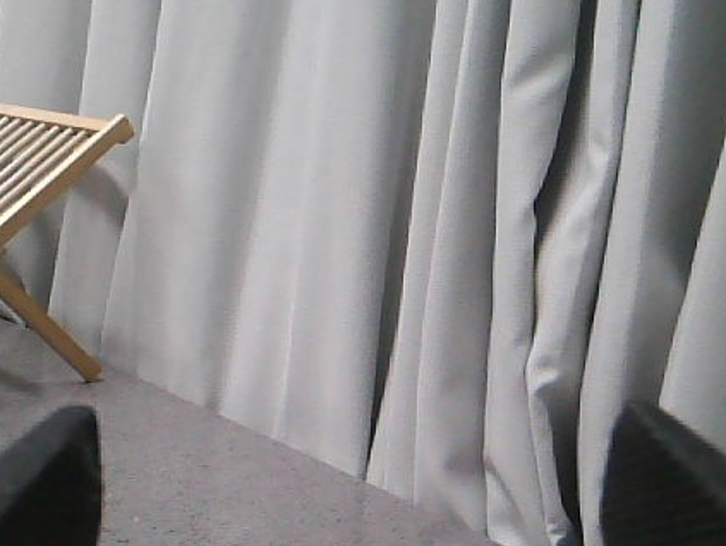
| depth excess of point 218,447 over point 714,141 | 20 centimeters. |
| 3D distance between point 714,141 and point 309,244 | 34 centimeters. |
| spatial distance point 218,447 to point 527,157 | 37 centimeters. |
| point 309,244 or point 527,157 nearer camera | Point 527,157. |
